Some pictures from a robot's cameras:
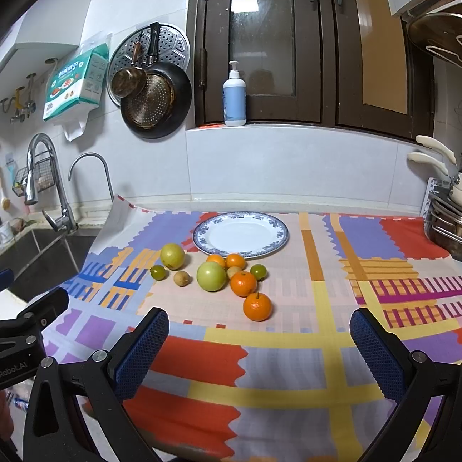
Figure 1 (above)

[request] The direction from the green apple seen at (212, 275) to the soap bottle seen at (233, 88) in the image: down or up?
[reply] up
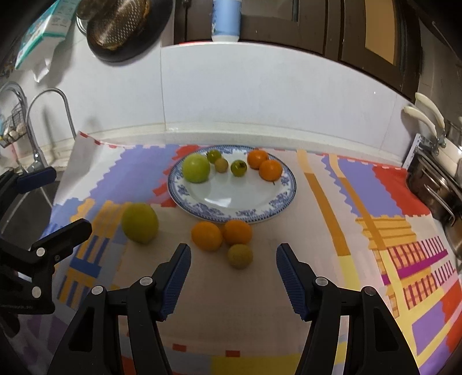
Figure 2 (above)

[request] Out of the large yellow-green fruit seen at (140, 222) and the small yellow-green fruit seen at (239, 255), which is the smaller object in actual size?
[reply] small yellow-green fruit
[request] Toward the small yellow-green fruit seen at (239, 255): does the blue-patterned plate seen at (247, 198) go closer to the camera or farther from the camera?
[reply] closer
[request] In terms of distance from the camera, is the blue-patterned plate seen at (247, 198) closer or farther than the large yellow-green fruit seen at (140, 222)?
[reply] farther
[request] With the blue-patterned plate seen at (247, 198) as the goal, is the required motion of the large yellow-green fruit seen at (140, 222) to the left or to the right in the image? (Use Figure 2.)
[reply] right
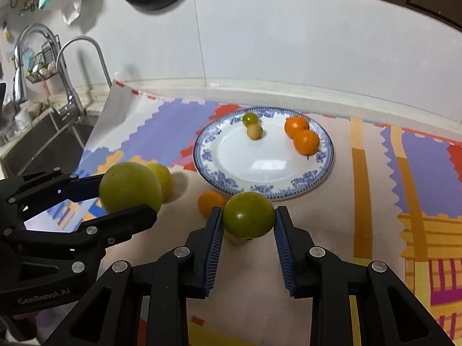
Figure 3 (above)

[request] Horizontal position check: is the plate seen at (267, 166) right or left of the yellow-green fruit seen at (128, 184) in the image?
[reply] right
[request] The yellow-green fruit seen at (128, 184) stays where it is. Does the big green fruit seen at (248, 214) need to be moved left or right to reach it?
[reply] left
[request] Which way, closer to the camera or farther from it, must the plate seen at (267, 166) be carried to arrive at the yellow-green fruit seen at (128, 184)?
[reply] closer
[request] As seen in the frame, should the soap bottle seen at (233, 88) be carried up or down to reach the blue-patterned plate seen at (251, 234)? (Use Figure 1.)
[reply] down
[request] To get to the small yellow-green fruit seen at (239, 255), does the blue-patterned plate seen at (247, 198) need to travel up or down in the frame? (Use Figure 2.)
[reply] down
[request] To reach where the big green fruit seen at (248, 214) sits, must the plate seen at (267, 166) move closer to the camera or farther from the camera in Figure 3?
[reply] closer
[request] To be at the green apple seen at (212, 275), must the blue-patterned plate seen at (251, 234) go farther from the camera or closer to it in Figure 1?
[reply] closer
